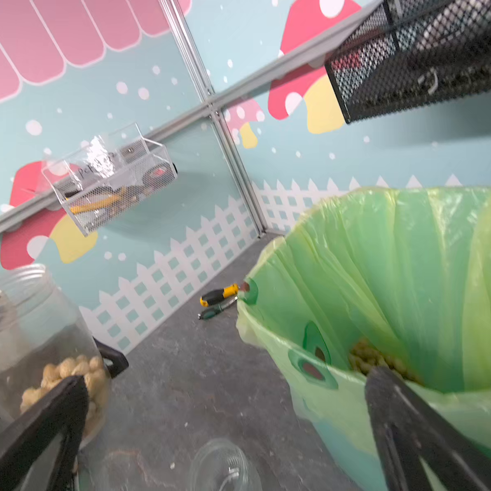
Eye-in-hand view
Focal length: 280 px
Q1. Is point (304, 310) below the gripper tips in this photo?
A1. Nope.

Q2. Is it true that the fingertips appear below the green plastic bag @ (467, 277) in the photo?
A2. Yep.

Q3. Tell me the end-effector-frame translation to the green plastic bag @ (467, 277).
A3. 8.6 inches to the right, 2.0 inches down and 5.8 inches forward.

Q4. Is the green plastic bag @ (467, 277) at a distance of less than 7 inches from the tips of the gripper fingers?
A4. Nope.

